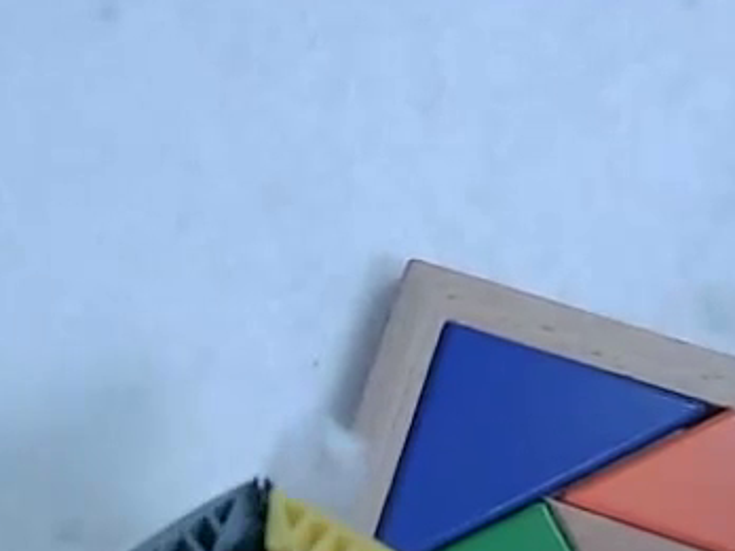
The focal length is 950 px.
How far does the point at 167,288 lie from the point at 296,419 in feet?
0.12

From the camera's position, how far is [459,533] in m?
0.16

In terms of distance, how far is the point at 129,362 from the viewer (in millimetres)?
173

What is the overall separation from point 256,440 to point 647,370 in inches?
2.76

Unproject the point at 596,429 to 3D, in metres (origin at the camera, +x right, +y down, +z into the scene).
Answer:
(0.039, 0.027, 0.165)

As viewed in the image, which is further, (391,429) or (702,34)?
(702,34)

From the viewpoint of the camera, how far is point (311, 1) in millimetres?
203

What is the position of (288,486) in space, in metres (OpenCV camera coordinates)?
(-0.014, 0.037, 0.166)

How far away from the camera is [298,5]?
0.664 feet

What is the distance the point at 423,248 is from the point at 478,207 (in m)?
0.01

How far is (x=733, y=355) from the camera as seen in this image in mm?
174

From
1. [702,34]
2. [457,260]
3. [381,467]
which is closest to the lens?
[381,467]

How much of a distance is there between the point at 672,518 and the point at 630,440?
1.4 centimetres

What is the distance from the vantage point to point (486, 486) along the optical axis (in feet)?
0.52

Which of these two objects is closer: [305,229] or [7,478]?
[7,478]

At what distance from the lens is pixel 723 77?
0.20 meters

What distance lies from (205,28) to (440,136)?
53 mm

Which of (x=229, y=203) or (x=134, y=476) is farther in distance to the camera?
(x=229, y=203)

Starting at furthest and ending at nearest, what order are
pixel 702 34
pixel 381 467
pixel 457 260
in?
pixel 702 34
pixel 457 260
pixel 381 467

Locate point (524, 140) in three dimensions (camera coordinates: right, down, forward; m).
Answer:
(0.031, -0.027, 0.194)

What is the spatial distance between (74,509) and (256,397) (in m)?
0.04

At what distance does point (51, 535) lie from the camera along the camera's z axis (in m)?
0.16

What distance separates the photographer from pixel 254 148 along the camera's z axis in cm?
19.0
